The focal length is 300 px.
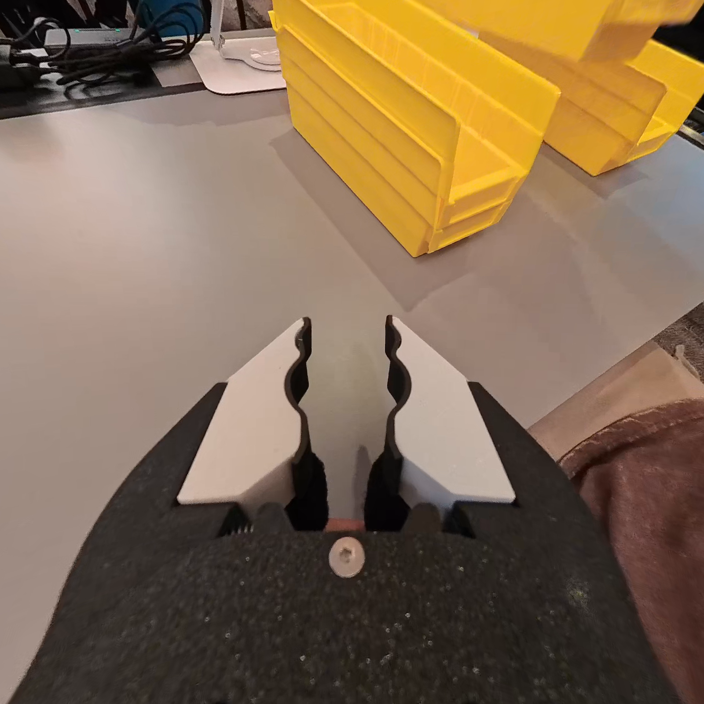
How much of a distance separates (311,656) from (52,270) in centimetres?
35.2

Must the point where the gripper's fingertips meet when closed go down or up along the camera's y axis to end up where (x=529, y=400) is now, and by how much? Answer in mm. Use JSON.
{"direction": "down", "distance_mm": 54}

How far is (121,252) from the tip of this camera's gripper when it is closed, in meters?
0.26

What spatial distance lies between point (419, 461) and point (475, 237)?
32.0 centimetres

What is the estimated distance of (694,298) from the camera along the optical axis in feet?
1.02

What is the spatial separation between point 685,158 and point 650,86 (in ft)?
0.74

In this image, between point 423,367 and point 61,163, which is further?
point 61,163

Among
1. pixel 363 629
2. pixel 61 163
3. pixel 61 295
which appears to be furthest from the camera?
pixel 61 163

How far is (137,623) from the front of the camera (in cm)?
4.3

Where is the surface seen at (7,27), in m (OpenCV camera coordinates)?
(-1.708, -1.607, 1.463)

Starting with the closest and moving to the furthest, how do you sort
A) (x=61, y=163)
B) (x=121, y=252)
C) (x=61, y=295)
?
(x=61, y=295) < (x=121, y=252) < (x=61, y=163)

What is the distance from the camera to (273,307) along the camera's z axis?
0.26 metres

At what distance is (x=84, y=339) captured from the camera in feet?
0.75

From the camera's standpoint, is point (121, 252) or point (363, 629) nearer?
point (363, 629)

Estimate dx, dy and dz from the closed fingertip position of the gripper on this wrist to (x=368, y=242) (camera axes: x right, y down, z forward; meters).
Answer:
(0.017, -0.098, 0.153)

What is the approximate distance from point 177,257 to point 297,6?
24.5cm

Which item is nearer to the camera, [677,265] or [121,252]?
[121,252]

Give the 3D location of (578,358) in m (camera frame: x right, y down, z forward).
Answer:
(0.202, 0.006, 0.264)

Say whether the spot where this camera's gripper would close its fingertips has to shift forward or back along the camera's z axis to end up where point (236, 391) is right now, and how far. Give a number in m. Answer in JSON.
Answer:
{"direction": "back", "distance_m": 0.062}

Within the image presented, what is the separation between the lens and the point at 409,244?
29.3 cm

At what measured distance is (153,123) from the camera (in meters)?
0.37

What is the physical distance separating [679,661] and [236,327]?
36.4 cm

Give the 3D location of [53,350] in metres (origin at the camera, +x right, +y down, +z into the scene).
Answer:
(-0.226, -0.001, 0.223)

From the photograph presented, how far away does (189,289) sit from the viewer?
25.9 cm

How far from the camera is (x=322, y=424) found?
0.710 ft

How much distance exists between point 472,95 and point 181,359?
33.7cm

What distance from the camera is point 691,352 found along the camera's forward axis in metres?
1.05
